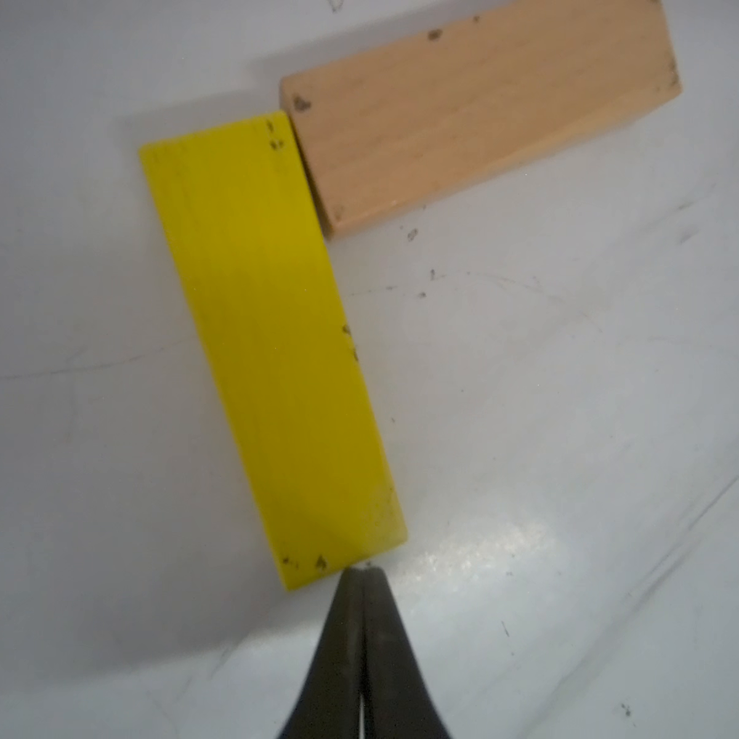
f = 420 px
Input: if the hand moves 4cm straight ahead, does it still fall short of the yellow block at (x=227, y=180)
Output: no
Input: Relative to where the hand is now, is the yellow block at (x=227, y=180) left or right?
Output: Left, no doubt.
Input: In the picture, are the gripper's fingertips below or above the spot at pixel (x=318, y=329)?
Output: In the picture, the gripper's fingertips are below the spot at pixel (x=318, y=329).
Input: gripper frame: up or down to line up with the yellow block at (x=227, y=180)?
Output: You'd move up.
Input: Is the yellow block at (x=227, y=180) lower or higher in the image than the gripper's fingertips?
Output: In the image, the yellow block at (x=227, y=180) appears higher than the gripper's fingertips.
